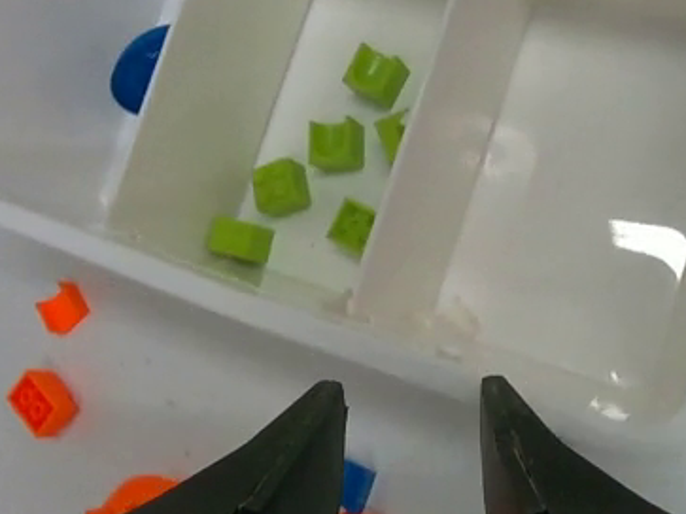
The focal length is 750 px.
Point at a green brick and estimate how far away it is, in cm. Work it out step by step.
Pixel: (280, 184)
Edges: (253, 193), (307, 182)
Apparent span = √((307 − 253)² + (193 − 182)²) = 55 px
Actual span ≈ 2.0 cm
Distance from the camera = focal length × actual span ÷ apparent span = 750 × 2.0 ÷ 55 = 27.3 cm
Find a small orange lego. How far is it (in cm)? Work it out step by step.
Pixel: (42, 397)
Edges: (22, 374), (62, 427)
Apparent span = √((62 − 22)² + (427 − 374)²) = 66 px
Actual span ≈ 2.7 cm
Distance from the camera = focal length × actual span ÷ apparent span = 750 × 2.7 ÷ 66 = 30.7 cm
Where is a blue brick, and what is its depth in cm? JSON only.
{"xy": [361, 486], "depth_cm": 25.5}
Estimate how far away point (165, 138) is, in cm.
23.6
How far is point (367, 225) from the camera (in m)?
0.254
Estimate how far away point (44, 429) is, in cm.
29.5
